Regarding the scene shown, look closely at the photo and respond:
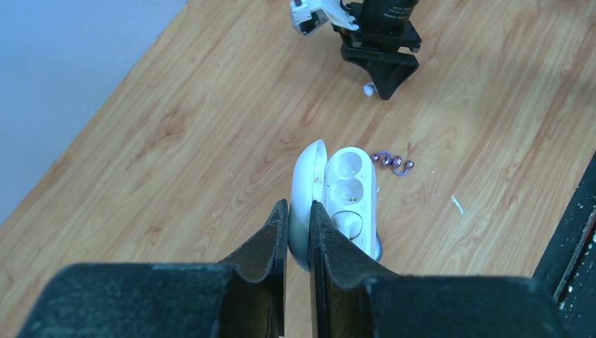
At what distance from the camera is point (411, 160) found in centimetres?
43.1

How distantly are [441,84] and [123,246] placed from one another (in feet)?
1.788

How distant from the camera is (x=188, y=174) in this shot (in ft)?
1.574

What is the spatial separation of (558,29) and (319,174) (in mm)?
529

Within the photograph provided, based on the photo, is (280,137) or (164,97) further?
(164,97)

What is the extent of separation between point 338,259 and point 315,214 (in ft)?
0.140

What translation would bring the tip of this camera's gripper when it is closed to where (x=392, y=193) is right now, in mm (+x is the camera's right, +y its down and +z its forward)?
(125, 13, 273)

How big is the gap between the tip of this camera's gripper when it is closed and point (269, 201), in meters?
0.303

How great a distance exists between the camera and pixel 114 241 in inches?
18.42

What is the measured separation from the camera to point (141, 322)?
30 mm

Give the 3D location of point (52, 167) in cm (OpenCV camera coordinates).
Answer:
(-43.8, -0.7, 52.4)

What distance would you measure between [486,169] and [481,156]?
0.061ft

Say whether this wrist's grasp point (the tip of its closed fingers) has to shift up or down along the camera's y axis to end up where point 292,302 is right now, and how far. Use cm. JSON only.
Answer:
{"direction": "down", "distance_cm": 15.6}

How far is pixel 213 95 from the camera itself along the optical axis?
1.687ft

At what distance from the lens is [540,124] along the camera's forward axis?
417 millimetres

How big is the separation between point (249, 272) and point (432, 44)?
51.4 cm

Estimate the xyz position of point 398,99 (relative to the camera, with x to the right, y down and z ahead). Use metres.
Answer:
(0.145, -0.109, 0.460)

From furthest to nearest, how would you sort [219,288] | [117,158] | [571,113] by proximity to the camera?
[117,158]
[571,113]
[219,288]

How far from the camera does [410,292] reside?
0.105 feet

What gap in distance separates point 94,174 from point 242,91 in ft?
0.942

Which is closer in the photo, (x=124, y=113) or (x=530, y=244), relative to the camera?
(x=530, y=244)

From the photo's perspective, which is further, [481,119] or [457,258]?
[481,119]

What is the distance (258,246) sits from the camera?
0.296 ft

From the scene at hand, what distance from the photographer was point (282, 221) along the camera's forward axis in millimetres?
113

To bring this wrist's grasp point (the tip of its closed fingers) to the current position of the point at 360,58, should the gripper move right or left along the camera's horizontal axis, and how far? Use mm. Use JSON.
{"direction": "right", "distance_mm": 71}

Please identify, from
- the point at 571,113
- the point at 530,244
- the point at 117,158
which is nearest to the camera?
the point at 530,244

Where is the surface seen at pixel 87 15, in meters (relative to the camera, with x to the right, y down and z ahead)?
(-0.330, -0.238, 0.459)
